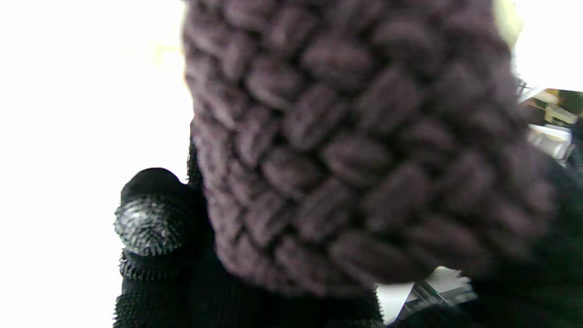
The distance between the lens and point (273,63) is 62 millimetres.
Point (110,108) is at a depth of 427 millimetres.
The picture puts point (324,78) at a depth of 61 millimetres.
